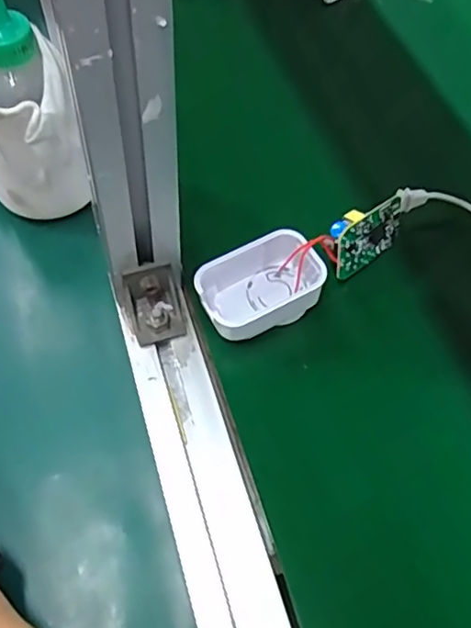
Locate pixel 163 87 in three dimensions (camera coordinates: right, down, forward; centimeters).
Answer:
(-2.9, -9.3, 24.3)

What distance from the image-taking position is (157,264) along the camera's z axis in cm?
33.4

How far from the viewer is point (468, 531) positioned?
382mm

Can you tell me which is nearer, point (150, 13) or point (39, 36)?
point (150, 13)

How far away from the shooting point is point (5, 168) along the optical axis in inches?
13.70

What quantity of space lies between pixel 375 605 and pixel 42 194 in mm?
328

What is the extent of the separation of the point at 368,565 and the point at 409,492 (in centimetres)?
5.2

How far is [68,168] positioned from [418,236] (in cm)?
24.1

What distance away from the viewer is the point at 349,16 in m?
0.594

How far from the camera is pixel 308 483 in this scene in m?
0.380

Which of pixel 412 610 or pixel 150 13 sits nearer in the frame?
pixel 150 13

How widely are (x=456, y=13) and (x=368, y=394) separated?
43.1 cm

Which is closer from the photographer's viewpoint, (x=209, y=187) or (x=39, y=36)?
(x=39, y=36)

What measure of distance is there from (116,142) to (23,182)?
0.396ft

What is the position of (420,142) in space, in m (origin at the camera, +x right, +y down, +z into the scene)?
(0.236, -0.218, 0.756)

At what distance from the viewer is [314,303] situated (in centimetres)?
35.7

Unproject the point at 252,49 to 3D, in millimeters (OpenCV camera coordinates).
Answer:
(15, -242, 541)

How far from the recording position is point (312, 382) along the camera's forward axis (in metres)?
0.371

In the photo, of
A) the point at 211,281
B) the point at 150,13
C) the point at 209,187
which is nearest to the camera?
the point at 150,13

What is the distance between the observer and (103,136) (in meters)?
0.254

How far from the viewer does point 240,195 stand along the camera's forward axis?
26.57 inches

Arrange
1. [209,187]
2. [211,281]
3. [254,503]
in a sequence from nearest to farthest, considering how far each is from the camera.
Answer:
[254,503] → [211,281] → [209,187]
